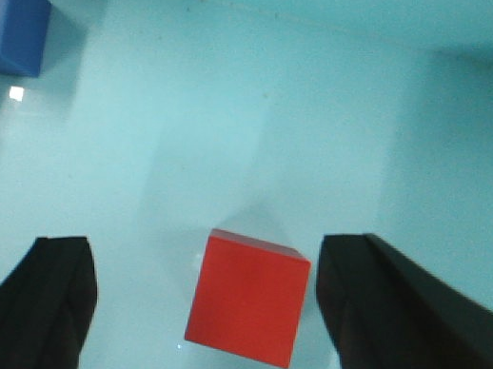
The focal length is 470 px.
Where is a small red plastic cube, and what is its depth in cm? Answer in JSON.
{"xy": [246, 313], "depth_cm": 15.3}
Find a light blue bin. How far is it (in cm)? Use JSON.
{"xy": [284, 86], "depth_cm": 20.2}
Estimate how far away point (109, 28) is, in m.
0.210
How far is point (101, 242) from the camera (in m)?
0.198
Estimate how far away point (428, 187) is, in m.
0.194
